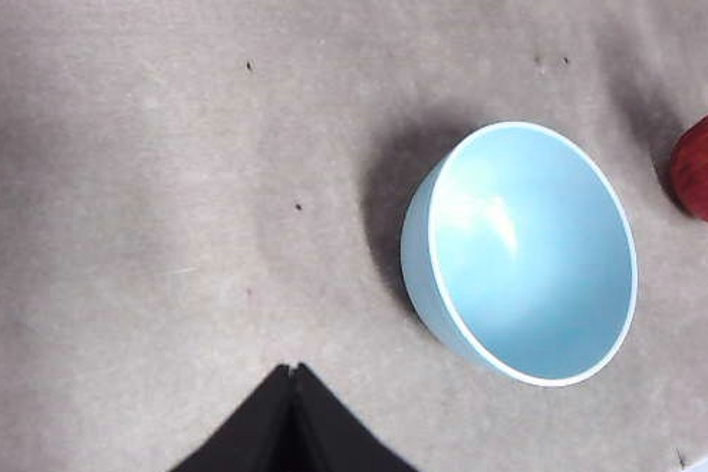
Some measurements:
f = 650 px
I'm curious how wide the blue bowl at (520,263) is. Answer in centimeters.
Probably around 11.7 cm.

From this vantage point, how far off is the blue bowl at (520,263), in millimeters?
I'd estimate 348 mm.

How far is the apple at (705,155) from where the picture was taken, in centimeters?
The apple at (705,155) sits about 39.5 cm away.

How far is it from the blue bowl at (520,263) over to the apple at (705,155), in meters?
0.150 m

